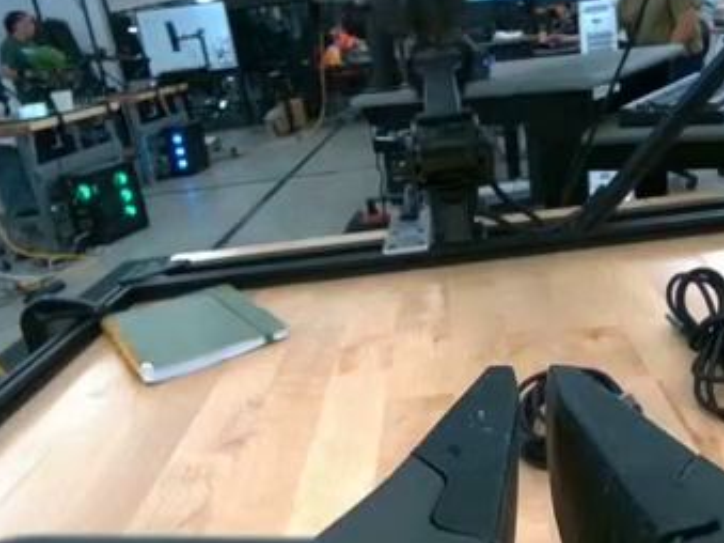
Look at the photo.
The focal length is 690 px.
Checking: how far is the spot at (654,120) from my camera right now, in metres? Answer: 0.971m
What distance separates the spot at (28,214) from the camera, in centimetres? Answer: 479.0cm
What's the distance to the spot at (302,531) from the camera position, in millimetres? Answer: 380mm
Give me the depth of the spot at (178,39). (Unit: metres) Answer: 5.719m
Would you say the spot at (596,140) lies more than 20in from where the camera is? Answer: Yes
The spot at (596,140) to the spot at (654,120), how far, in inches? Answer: 3.4in
